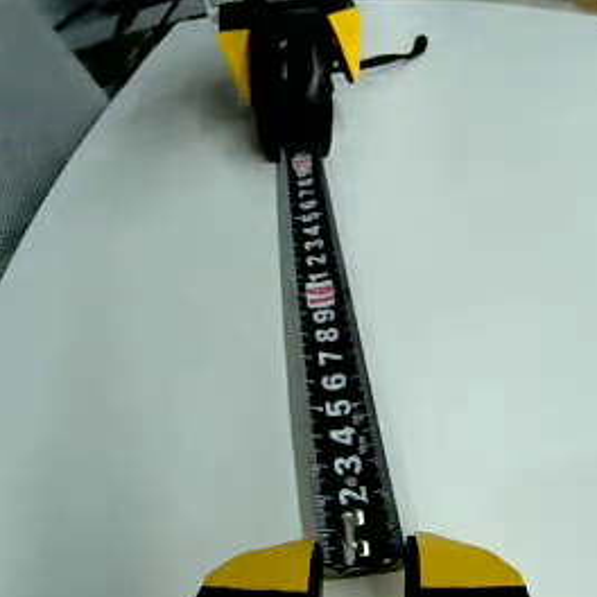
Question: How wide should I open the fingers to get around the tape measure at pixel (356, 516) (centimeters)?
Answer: 2.2

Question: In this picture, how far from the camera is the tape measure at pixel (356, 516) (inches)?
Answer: 4.8

